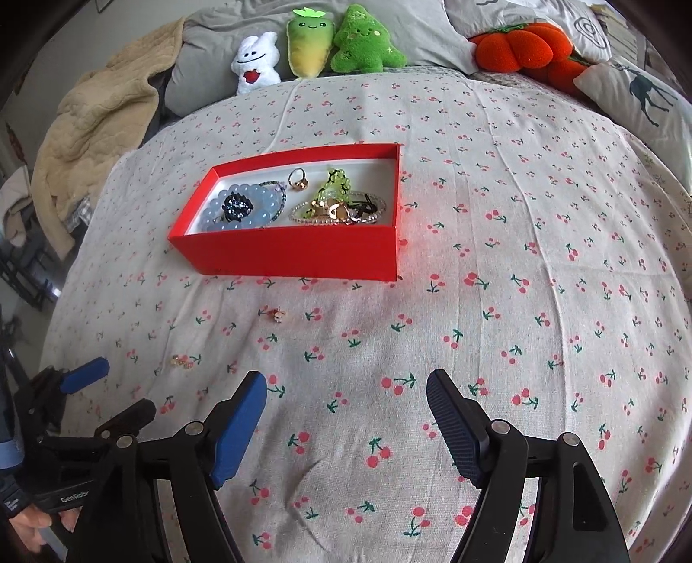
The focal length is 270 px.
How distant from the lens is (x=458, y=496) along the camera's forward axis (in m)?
0.10

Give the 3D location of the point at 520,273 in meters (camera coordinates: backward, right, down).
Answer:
(-0.165, 0.127, -0.023)

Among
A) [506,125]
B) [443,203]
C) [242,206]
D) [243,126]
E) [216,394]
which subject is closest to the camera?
[216,394]

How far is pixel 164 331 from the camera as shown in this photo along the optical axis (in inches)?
7.51

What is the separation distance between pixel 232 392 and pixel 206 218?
14.3cm

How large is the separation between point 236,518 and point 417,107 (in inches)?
18.19

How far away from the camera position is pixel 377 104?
0.947ft

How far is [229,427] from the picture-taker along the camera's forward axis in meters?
0.07

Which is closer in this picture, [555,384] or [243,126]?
[555,384]

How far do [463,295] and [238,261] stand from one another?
0.544ft

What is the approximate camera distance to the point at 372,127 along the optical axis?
0.28 meters

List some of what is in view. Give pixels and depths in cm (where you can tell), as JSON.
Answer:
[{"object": "blue bead bracelet", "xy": [255, 206]}, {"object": "red box", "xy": [286, 256], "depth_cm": 17.7}, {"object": "gold ring", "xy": [299, 180]}, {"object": "green chain", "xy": [333, 186]}, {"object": "deer-print pillow", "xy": [640, 95]}, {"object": "orange plush pumpkin", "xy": [515, 46]}]

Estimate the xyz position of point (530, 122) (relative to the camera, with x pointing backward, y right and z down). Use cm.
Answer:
(-24.7, 26.4, -26.2)

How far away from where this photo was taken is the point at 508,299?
0.512 ft

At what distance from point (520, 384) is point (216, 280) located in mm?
242

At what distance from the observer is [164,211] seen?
0.28 m

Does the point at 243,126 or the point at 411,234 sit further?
the point at 243,126

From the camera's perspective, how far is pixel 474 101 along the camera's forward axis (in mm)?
274
